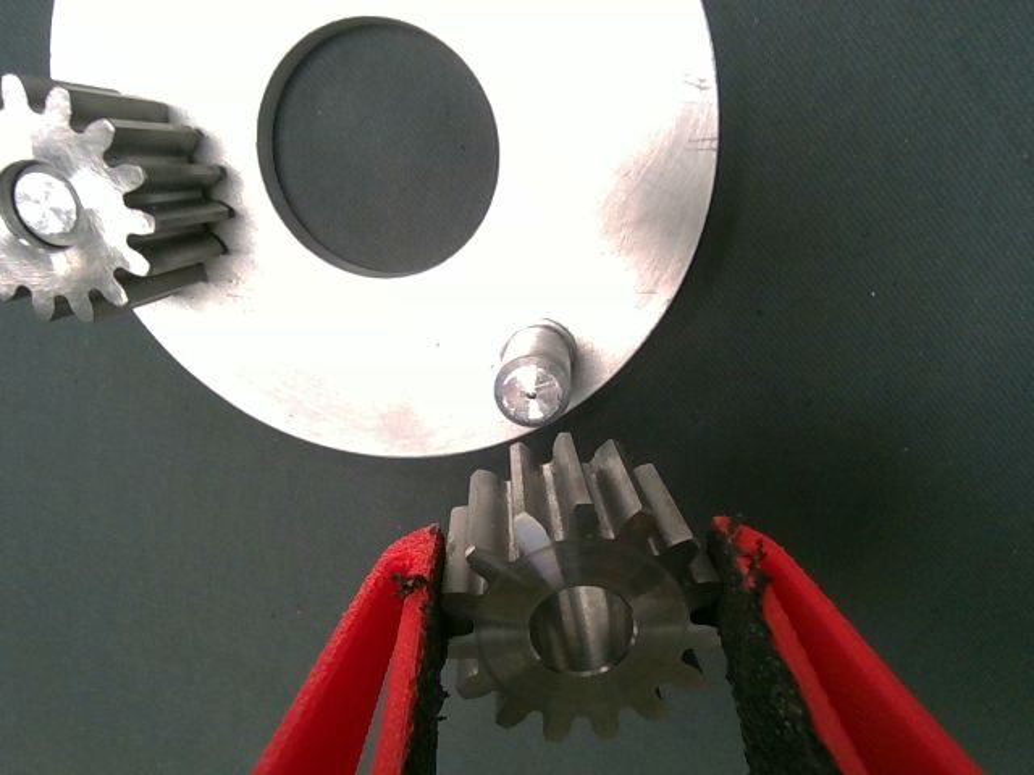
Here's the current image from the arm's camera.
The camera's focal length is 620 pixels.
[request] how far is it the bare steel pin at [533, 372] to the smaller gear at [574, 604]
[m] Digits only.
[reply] 0.042
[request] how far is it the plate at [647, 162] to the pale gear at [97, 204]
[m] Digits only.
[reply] 0.101
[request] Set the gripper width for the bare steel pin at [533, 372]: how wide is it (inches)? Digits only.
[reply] 0.5
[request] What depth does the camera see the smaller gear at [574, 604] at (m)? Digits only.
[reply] 0.089
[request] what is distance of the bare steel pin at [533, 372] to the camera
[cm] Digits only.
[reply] 11.4
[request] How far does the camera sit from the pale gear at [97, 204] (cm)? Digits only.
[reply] 10.6
